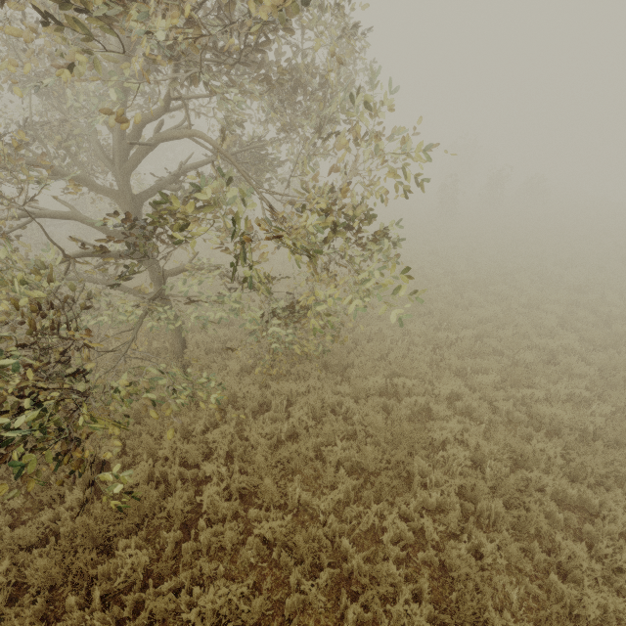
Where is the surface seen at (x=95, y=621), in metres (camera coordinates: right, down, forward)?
(-2.59, 3.68, 3.73)

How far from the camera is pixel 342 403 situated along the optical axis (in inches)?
298

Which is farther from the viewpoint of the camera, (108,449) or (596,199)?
(596,199)

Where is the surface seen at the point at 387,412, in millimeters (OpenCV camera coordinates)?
(1805, 2395, 7551)

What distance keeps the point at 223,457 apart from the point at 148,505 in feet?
4.79

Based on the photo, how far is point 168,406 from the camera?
15.2ft

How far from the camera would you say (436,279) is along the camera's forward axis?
1383 centimetres

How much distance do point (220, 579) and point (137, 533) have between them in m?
1.69

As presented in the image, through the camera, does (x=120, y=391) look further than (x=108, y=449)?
No

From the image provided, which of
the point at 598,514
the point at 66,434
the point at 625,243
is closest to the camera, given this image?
the point at 66,434

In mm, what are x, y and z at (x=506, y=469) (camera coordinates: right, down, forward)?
(3607, 2931, 5844)

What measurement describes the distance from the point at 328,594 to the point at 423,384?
490 centimetres

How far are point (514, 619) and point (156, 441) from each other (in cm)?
643

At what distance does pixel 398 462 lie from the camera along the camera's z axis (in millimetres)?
6020

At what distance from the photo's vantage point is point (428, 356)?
9.06 meters

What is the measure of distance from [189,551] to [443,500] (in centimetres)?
425

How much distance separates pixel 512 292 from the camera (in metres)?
12.3

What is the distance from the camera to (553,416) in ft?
22.7

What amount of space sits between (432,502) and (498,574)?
1.20 metres

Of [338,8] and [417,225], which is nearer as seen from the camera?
[338,8]

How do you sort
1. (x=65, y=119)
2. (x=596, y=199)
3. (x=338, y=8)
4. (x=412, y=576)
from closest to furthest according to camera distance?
(x=338, y=8) → (x=412, y=576) → (x=65, y=119) → (x=596, y=199)

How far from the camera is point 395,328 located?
10.5 metres

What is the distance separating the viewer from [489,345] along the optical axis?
988cm
